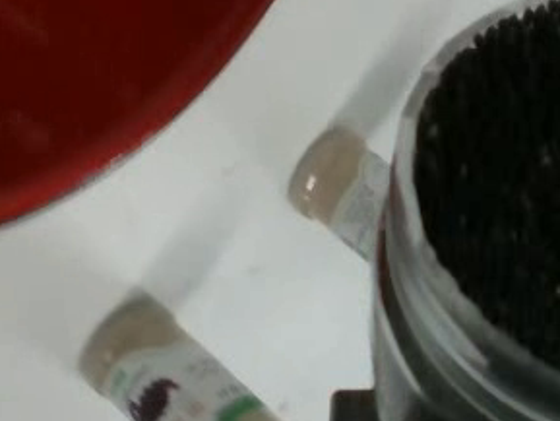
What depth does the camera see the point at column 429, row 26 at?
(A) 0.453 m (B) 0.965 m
A
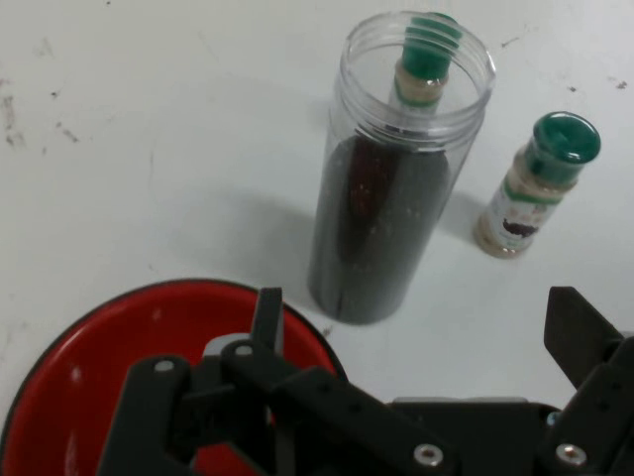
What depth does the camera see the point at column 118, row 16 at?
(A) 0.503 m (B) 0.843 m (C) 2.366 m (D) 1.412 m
A
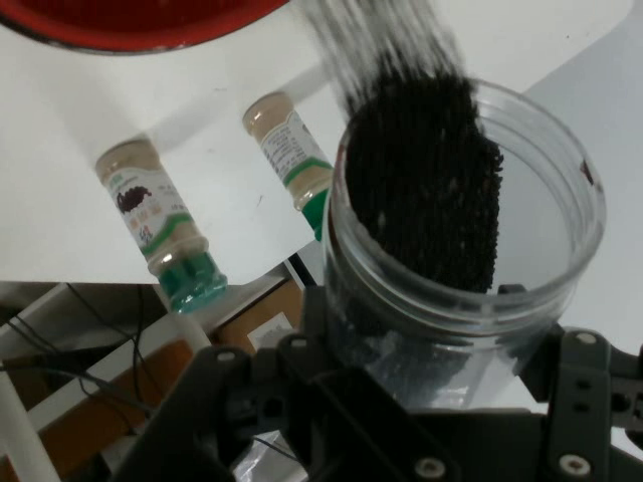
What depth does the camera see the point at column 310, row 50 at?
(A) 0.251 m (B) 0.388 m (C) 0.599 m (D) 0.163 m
B
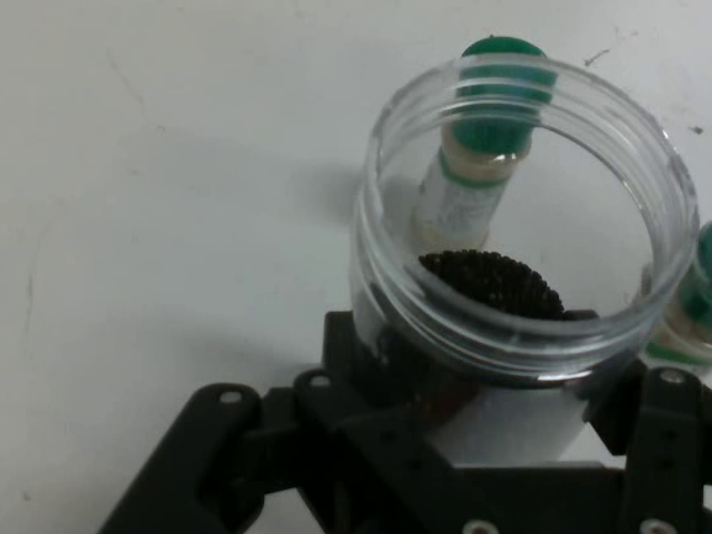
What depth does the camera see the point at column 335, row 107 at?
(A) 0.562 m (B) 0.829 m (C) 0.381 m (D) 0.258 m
C
